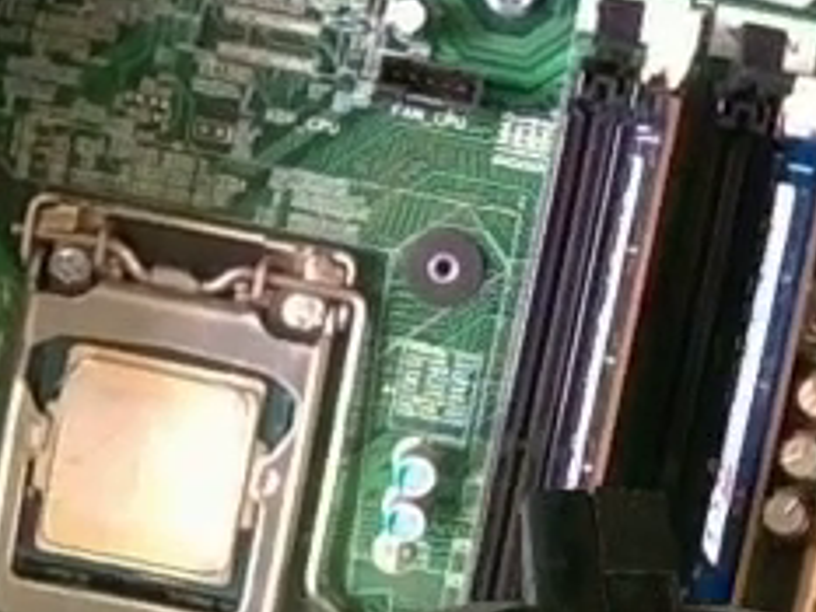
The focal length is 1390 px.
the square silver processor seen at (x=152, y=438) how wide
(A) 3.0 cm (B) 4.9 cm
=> (A)
